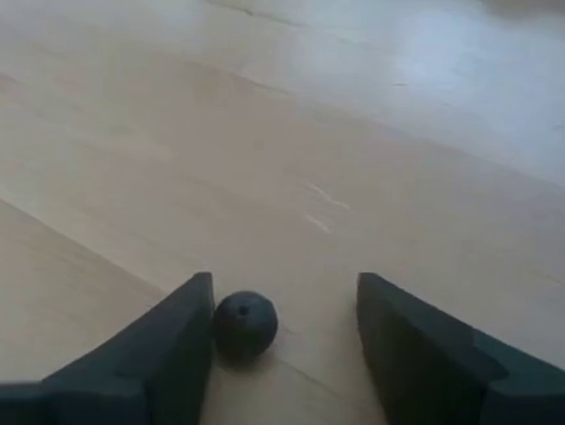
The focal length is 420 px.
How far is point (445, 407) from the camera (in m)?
0.07
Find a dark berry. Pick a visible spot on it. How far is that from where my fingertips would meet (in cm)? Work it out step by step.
Where the fingertips would meet: at (293, 297), depth ~ 10.9 cm
Dark berry: at (244, 323), depth ~ 9.2 cm
Ahead = object depth - fingertip depth = 9.2 - 10.9 = -1.7 cm
Right of the fingertips ~ -1.2 cm
Down from the fingertips ~ 0.3 cm
Total distance = sqrt(ahead**2 + right**2 + down**2) = sqrt((-1.7)**2 + (-1.2)**2 + 0.3**2) = 2.1 cm
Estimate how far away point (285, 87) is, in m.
0.15
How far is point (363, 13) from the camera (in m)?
0.18
